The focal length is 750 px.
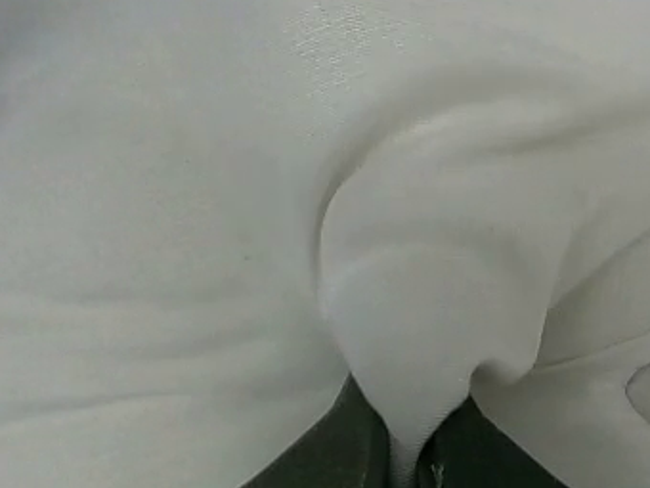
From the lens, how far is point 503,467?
0.09m

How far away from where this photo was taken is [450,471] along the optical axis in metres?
0.09

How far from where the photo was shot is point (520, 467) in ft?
0.28

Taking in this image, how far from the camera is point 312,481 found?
0.276 feet

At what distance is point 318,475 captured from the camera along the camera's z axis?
0.09m
